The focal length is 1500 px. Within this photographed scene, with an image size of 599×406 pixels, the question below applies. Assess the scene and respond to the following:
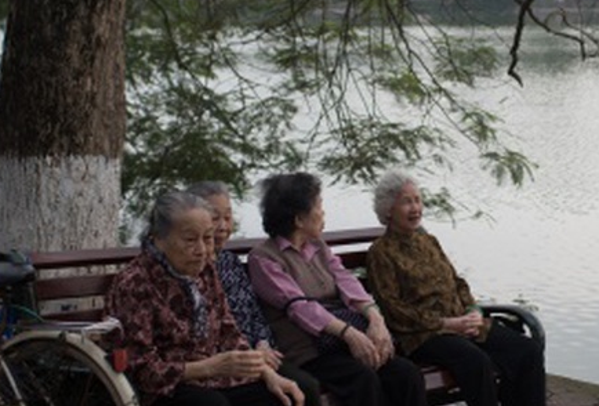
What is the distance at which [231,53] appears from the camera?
1071 centimetres

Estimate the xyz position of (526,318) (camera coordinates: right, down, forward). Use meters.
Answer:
(0.80, 0.41, 5.29)

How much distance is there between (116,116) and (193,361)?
1.84 m

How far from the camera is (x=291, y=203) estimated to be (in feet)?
15.8

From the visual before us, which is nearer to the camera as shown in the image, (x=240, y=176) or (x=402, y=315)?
(x=402, y=315)

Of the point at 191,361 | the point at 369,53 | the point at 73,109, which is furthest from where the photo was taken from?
the point at 369,53

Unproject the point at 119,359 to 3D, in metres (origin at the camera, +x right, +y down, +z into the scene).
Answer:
(-0.48, 0.42, 4.09)

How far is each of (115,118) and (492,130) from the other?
4398mm

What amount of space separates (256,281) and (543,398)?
1.09 m

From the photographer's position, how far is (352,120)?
10.1 m

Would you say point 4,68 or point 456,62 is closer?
point 4,68

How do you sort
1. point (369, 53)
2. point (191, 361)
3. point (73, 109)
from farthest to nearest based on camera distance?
point (369, 53)
point (73, 109)
point (191, 361)

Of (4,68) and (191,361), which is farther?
(4,68)

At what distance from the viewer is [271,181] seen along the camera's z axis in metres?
4.85

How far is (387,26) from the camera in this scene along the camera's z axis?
9.78 m

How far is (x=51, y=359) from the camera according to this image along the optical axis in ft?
14.1

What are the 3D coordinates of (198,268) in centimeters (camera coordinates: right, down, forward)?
(-29, 19, 435)

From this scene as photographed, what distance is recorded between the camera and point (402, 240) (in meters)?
5.18

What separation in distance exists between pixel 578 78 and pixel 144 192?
8371 mm

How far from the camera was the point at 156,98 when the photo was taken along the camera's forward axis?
36.4 ft

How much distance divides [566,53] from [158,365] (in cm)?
1548

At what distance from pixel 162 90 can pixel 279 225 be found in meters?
6.34

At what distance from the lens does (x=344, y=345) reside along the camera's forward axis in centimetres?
479
